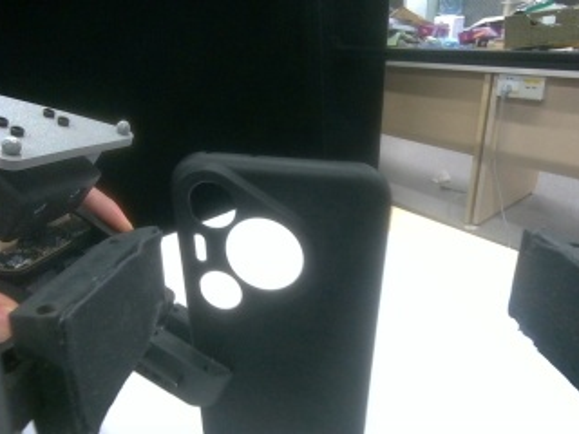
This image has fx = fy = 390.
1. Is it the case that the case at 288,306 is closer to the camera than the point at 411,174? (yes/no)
yes
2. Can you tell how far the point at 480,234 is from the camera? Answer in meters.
approximately 1.713 meters
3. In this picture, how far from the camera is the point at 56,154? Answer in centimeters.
approximately 15.4 centimeters
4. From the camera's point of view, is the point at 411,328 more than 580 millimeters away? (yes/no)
no
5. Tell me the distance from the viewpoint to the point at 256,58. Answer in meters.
approximately 1.387 meters
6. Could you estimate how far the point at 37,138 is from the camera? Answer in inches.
approximately 6.1 inches
